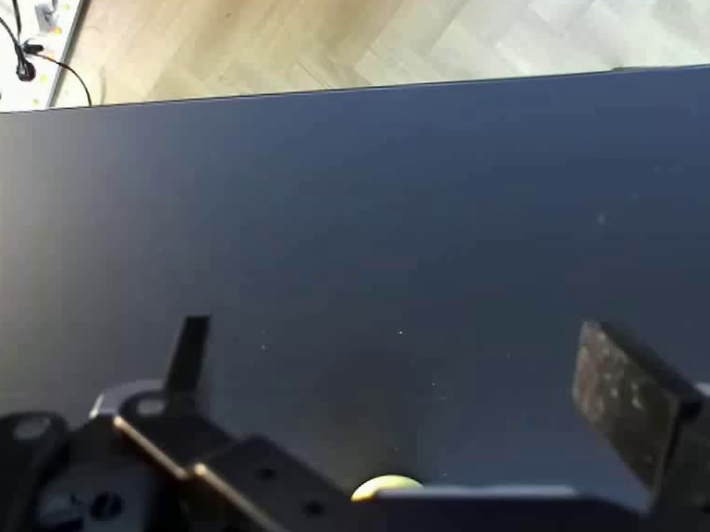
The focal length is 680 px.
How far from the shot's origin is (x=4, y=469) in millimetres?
92

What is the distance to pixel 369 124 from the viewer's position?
0.536m

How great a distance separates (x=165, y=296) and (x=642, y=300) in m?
0.411

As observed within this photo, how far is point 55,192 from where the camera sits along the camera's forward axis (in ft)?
1.688

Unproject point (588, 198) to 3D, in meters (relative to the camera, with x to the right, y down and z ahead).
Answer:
(0.187, -0.055, 0.580)

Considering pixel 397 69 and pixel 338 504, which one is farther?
pixel 397 69

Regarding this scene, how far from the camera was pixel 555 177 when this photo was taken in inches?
22.46

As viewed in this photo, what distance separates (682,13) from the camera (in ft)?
4.809

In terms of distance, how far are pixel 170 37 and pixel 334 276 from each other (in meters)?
1.012

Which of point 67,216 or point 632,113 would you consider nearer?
point 67,216

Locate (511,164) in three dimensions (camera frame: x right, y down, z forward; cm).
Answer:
(12.3, -8.1, 56.2)

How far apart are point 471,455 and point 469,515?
1.891 feet

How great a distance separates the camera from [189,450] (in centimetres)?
9.8

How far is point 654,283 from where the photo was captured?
61.8 centimetres

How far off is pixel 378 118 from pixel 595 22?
43.22 inches

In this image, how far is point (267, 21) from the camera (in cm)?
139.1
